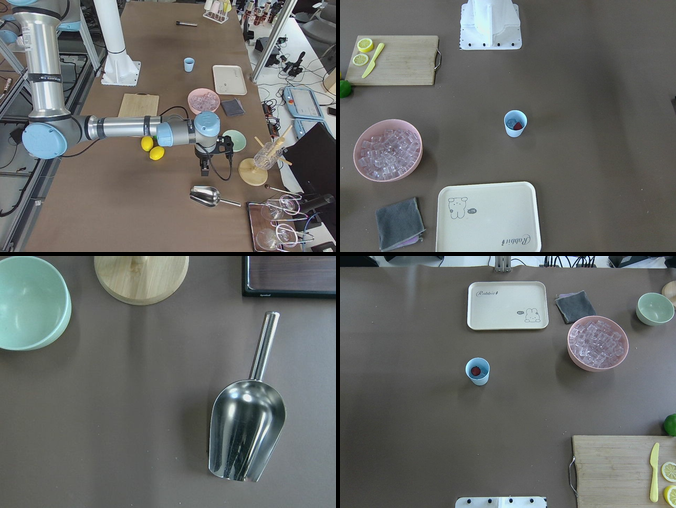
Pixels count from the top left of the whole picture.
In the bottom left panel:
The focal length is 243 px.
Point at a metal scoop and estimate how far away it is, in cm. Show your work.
Location: (247, 430)
Edges: (232, 479), (274, 311)
Apparent size = sqrt((274 - 232)^2 + (479 - 311)^2) = 173 px
Real size ≈ 23.7 cm
Depth = focal length * real size / apparent size = 243 * 23.7 / 173 = 33.3 cm
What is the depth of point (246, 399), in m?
0.340
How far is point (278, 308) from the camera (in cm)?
37.9
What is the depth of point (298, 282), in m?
0.377
